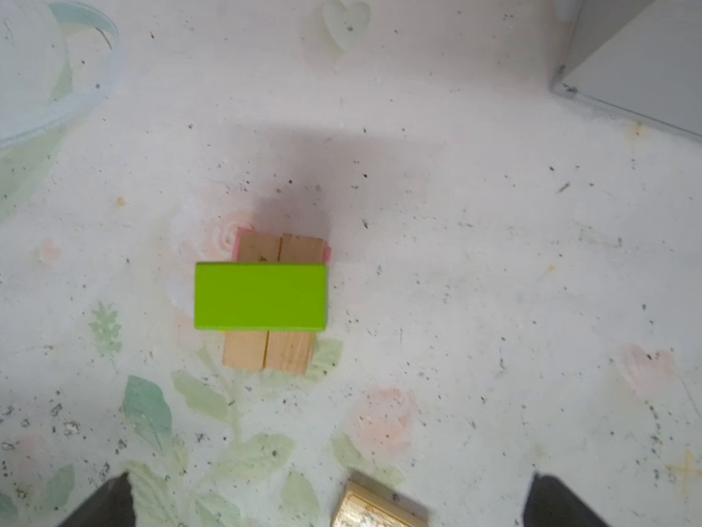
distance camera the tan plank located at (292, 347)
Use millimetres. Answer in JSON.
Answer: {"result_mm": 261}
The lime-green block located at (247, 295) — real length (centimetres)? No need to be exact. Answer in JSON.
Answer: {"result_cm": 6}
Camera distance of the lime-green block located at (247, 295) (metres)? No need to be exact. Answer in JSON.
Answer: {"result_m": 0.20}
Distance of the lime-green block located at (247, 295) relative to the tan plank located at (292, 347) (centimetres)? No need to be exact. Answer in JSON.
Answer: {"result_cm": 7}
